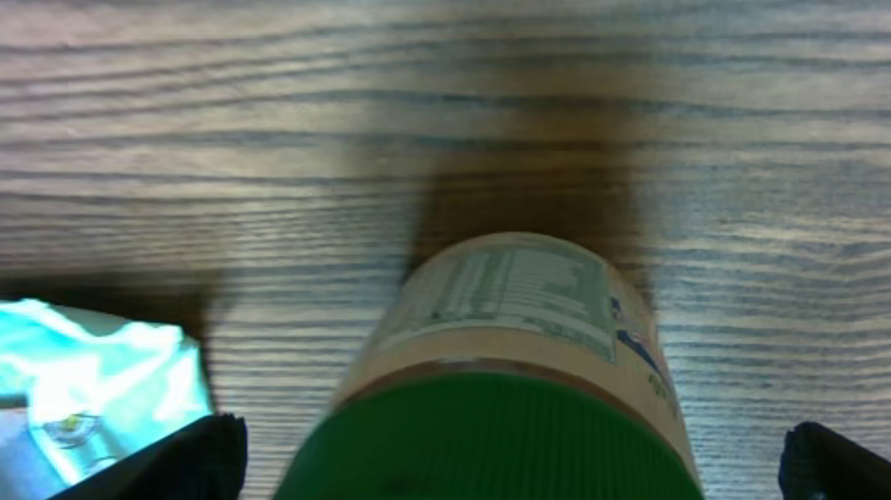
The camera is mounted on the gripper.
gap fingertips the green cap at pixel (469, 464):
0.033 m
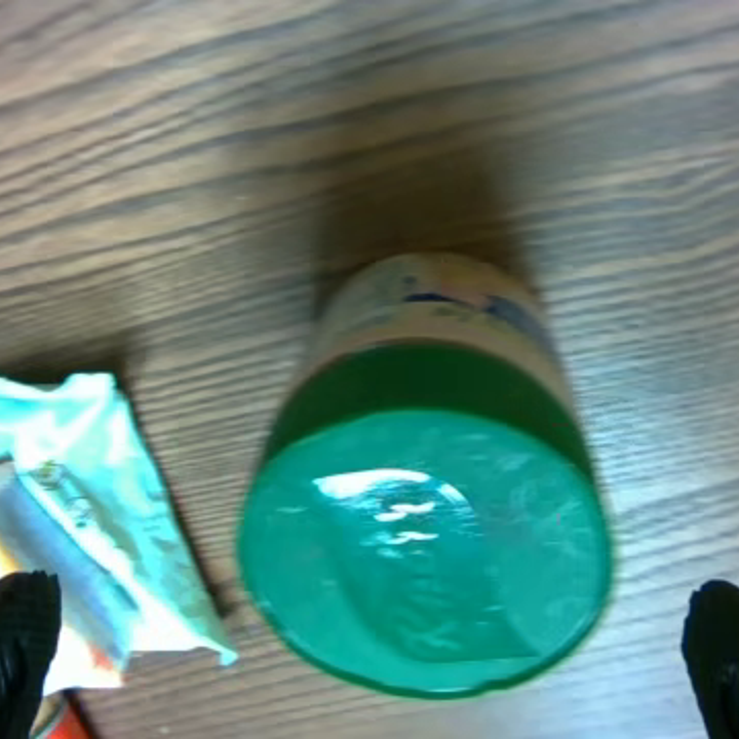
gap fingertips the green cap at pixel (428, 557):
0.019 m
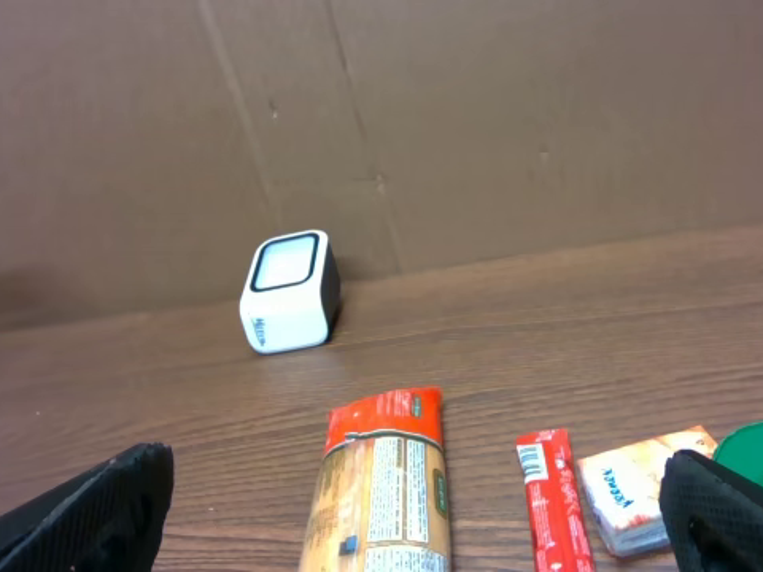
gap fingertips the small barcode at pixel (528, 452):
0.254 m
